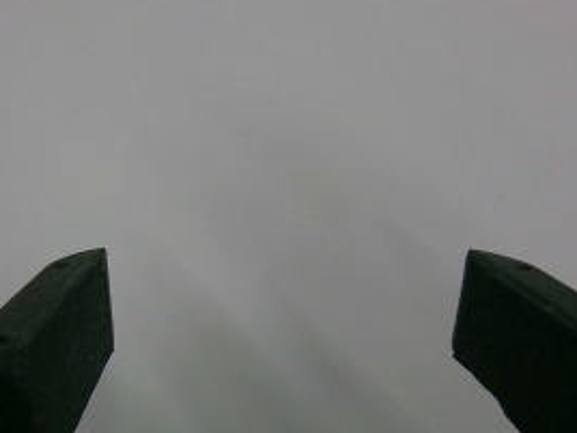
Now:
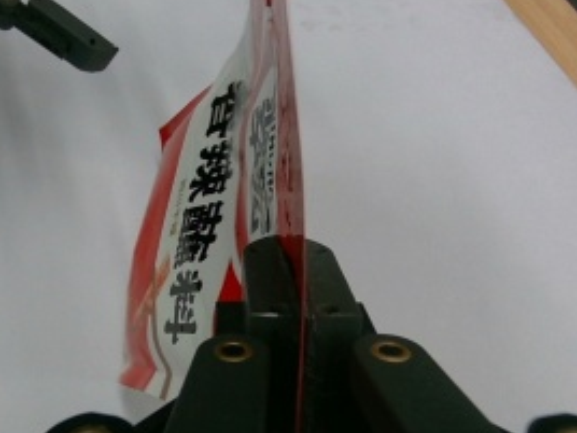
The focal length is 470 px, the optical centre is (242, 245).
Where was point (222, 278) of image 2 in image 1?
out of view
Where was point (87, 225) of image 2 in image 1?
out of view
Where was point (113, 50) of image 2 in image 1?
out of view
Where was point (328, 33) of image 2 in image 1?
out of view
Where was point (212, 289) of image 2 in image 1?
out of view
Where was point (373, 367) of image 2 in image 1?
on the gripper
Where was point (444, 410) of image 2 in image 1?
on the gripper
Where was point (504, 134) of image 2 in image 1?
out of view
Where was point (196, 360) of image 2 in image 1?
on the gripper
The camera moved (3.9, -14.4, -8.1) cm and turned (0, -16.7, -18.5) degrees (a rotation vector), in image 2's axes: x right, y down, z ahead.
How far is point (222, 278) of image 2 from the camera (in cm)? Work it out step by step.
Match in image 1: out of view, so can't triangulate
Depth ≈ 16.2 cm
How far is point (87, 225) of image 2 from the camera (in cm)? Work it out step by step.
Match in image 1: out of view, so can't triangulate
Depth ≈ 29.4 cm
